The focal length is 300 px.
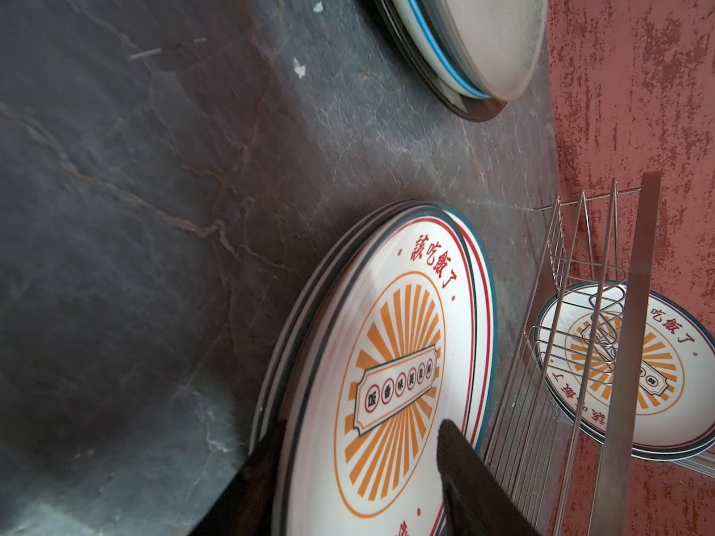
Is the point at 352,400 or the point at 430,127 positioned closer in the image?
the point at 352,400

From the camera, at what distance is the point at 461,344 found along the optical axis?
21.2 cm

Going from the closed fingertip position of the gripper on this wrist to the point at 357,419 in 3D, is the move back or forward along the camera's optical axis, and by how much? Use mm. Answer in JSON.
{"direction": "forward", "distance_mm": 37}

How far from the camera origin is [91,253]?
0.282 feet

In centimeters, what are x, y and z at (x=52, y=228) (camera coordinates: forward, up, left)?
(8.0, 1.0, 8.0)

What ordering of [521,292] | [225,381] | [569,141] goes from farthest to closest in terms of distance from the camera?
[569,141], [521,292], [225,381]

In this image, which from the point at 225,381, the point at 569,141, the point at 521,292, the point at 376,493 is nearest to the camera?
the point at 225,381

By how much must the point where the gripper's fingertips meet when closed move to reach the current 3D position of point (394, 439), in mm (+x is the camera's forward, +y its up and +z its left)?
(62, -33, -19)

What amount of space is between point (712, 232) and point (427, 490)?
52.3cm

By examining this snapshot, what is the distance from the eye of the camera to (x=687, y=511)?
0.60 metres

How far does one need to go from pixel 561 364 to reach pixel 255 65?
16.40 inches

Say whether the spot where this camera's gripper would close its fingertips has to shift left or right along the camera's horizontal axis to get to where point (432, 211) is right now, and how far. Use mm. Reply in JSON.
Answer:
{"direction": "right", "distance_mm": 38}

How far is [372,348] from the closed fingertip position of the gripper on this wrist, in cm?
4.7

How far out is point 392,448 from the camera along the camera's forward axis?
0.508 feet

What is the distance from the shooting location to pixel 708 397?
308 mm

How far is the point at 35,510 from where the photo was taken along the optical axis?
82 mm

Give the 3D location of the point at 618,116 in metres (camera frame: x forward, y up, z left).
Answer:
(0.393, 0.188, -0.348)

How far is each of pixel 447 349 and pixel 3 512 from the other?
0.634 ft

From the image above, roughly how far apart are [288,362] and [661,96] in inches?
20.49

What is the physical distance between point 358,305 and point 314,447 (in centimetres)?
5.0

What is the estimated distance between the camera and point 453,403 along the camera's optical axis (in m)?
0.21

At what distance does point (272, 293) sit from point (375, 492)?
10.2 centimetres

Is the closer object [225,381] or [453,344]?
[225,381]

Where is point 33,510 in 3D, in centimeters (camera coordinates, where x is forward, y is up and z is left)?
(8.2, -6.1, 8.6)

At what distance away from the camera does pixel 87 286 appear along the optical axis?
86 millimetres

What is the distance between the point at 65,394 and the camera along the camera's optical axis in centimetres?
8.5

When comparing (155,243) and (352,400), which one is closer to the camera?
(155,243)
